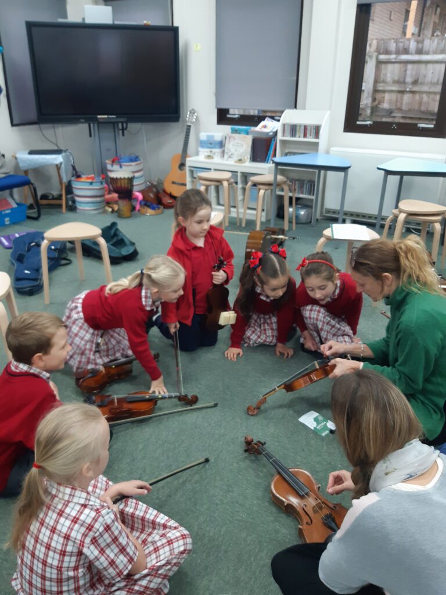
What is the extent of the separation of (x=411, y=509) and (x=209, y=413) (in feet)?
4.32

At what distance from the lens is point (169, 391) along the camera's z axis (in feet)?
7.67

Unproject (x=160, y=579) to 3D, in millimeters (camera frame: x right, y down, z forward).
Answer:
(-179, 807, 1292)

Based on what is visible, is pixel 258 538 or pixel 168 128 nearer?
pixel 258 538

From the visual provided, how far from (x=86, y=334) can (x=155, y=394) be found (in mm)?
502

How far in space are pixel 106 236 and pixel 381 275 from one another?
2992 mm

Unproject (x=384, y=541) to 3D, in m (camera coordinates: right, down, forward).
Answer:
(0.34, 0.51, 0.95)

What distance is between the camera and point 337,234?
9.84 ft

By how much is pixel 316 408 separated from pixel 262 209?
3.23m

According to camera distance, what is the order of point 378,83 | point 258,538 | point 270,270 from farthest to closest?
1. point 378,83
2. point 270,270
3. point 258,538

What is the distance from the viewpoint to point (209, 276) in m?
2.63

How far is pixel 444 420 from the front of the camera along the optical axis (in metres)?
1.77

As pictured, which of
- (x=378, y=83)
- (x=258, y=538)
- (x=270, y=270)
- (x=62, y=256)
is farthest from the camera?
(x=378, y=83)

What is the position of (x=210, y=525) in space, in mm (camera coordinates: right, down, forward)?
(-46, 831, 1642)

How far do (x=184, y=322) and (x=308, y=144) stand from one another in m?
3.17

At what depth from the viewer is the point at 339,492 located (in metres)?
1.48

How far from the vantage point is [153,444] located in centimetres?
200

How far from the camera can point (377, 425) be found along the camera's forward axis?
1.05 metres

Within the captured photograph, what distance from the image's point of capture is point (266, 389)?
2.36 meters

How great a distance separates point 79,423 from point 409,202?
3427 mm

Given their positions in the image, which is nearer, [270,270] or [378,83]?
[270,270]

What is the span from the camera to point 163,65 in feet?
17.5

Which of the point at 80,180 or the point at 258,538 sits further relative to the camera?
the point at 80,180
